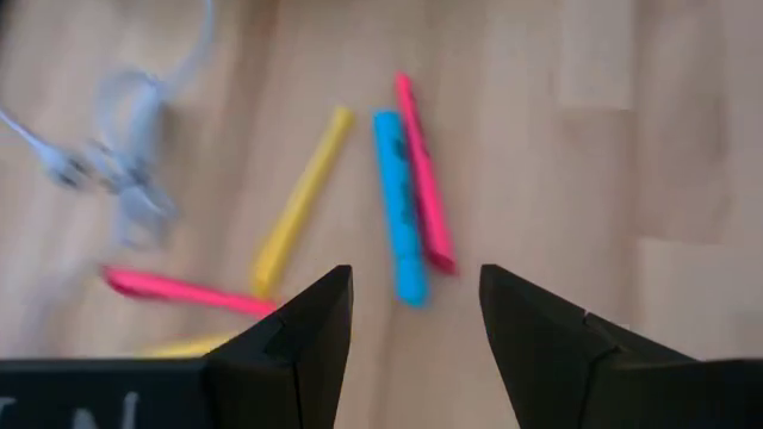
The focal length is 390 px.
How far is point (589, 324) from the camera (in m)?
0.070
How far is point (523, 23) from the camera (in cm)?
25.8
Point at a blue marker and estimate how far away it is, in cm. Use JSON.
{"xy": [397, 205], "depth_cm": 22.8}
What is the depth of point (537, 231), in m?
0.228
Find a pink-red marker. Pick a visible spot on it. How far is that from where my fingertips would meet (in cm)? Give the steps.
Where the fingertips would meet: pixel (420, 285), depth: about 11.0 cm
Pink-red marker: pixel (425, 173), depth: about 23.6 cm
Forward = object depth - fingertip depth = 23.6 - 11.0 = 12.6 cm
Right of the fingertips: about 1.5 cm
Down from the fingertips: about -4.6 cm
Distance = sqrt(forward^2 + right^2 + down^2) = sqrt(12.6^2 + 1.5^2 + (-4.6)^2) = 13.5 cm
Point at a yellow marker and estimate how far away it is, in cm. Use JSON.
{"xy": [302, 199], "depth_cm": 25.0}
